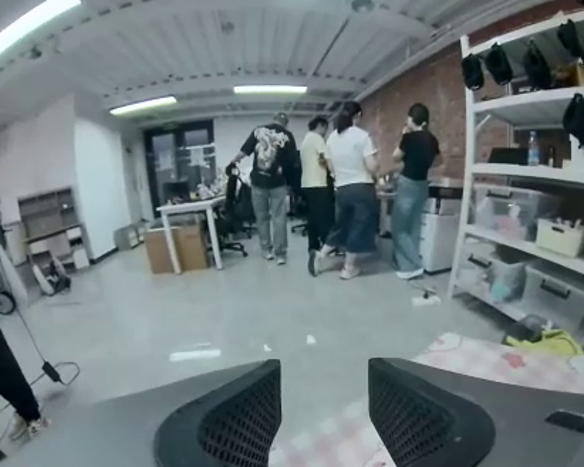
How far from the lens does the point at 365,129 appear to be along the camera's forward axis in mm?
3717

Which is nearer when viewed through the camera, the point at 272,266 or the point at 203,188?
the point at 272,266

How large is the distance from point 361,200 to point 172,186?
206.0 cm

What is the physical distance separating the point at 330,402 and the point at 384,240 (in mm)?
2302

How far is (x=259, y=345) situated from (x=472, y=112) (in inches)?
80.70

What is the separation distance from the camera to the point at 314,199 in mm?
2238

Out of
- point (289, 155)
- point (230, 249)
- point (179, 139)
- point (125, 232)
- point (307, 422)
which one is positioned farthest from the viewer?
point (179, 139)

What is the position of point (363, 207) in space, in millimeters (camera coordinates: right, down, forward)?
(579, -218, 1703)

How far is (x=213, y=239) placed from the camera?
7.426 feet

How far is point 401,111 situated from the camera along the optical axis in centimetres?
268.3

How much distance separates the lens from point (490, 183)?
1447 mm

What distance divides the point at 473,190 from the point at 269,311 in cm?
169.5

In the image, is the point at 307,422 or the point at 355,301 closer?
the point at 307,422

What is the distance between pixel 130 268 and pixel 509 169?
12.994 ft

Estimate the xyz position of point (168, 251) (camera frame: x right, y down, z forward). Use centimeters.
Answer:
(-141.4, 18.9, 231.6)

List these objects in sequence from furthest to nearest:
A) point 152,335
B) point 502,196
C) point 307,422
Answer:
point 152,335
point 502,196
point 307,422

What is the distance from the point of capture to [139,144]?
4631mm

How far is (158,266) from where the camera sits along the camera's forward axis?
234.6 cm

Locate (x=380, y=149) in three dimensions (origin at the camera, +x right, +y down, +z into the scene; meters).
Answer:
(1.446, -1.442, 3.339)

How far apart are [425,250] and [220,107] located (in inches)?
189.53

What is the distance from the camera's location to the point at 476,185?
1112 mm

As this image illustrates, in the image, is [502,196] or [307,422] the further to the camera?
[502,196]

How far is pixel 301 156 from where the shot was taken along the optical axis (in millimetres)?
2239
